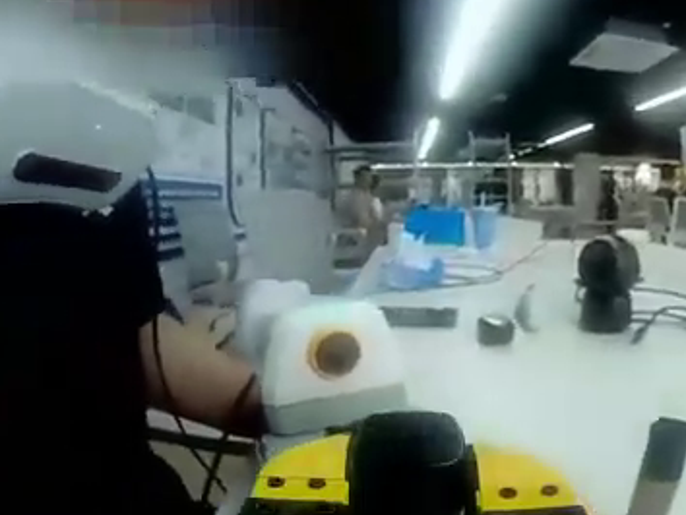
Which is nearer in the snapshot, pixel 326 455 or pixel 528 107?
pixel 326 455

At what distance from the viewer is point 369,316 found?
0.21 metres

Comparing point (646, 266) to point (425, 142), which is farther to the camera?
point (425, 142)

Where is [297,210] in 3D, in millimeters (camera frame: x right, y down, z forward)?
(-174, -176, 1535)

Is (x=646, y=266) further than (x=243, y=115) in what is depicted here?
No

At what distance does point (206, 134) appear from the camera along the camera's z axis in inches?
91.07

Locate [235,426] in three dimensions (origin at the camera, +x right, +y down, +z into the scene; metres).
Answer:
(-0.099, 0.146, 0.330)

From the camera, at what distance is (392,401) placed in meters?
0.21

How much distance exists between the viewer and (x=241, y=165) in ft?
9.30

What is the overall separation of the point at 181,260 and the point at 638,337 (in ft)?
6.10

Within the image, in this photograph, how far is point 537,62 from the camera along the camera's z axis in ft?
12.08

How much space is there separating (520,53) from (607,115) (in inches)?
66.15

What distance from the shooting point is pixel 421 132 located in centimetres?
533.3

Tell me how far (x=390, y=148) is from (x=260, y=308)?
5.42 m

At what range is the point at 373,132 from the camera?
543.5 centimetres

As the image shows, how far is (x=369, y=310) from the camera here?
20.8cm

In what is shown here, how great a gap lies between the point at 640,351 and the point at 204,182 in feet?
7.67

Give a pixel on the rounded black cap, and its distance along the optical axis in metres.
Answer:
(411,477), 0.089 metres
